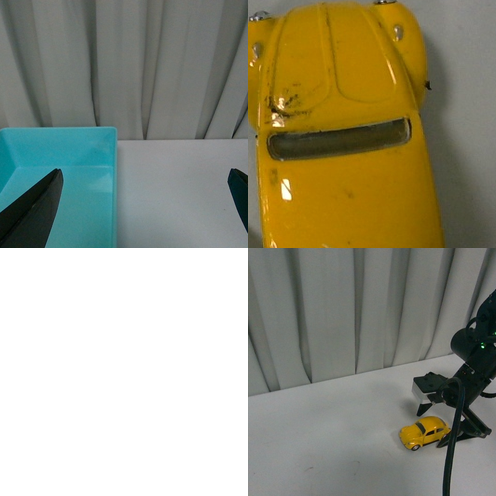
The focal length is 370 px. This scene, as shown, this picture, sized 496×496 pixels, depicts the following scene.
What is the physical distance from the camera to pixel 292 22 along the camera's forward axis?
0.297 ft

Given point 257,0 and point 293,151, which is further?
point 257,0

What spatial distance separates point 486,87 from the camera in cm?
12.7

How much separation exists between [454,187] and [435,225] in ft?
0.114

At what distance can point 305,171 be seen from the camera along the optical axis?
80mm

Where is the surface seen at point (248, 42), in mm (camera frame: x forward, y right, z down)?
(91, -31, -20)

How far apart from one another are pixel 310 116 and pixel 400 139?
2.1 cm

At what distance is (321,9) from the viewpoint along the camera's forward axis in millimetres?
93

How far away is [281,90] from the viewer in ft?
0.275

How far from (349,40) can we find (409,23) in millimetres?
18

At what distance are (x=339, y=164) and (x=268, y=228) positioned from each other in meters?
0.021

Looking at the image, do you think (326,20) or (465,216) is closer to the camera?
(326,20)

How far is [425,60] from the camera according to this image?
0.101 m

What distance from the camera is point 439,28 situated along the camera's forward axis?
12.6cm

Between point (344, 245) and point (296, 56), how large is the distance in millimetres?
44

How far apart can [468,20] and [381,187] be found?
0.073m

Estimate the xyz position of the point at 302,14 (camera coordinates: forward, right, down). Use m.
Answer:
(0.092, -0.017, -0.027)

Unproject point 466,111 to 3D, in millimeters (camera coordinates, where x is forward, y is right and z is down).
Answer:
(125, 30, -4)

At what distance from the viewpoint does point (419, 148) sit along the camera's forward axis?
8.7cm

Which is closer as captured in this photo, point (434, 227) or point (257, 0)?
point (434, 227)

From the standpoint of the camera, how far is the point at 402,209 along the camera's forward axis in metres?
0.082
